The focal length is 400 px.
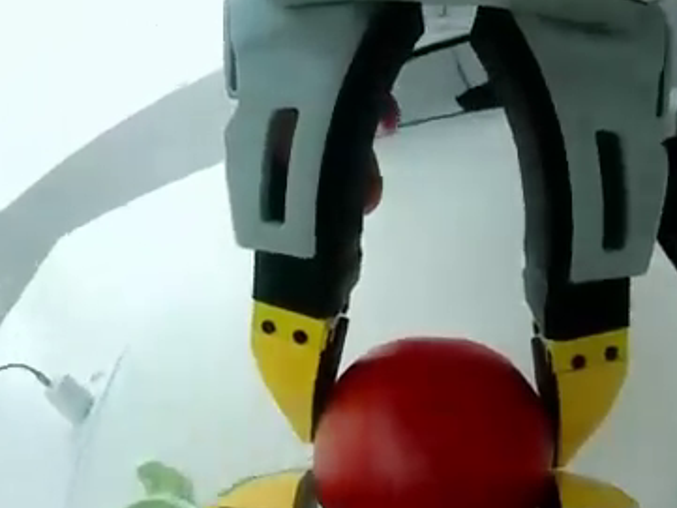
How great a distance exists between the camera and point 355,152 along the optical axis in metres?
0.09

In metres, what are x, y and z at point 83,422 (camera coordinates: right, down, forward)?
(-0.297, 0.171, 0.348)

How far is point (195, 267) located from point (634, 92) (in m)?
0.49

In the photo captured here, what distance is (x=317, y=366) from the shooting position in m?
0.10

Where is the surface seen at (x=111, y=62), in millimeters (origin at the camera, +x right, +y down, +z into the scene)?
(-765, -637, 1034)

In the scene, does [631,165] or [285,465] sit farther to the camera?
[285,465]

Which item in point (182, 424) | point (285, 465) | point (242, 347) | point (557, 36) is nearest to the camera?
point (557, 36)

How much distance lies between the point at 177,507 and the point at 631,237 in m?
0.32

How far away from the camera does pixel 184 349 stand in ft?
1.22

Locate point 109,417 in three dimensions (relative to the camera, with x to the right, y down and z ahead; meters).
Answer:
(-0.248, 0.156, 0.340)

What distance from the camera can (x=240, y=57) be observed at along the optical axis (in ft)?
0.27

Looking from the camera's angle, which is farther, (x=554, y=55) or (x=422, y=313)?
(x=422, y=313)

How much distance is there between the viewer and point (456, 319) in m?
0.28

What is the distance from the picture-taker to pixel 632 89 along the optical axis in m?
0.06

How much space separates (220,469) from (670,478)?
305mm

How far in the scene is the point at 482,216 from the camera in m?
0.37

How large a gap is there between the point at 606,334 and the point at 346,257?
7.0cm

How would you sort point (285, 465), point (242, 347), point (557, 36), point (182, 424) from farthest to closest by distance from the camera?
point (242, 347), point (182, 424), point (285, 465), point (557, 36)

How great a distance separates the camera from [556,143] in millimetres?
73

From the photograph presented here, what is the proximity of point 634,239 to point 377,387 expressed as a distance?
0.244ft

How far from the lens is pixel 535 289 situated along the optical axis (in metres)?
0.09

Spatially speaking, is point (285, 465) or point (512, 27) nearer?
point (512, 27)
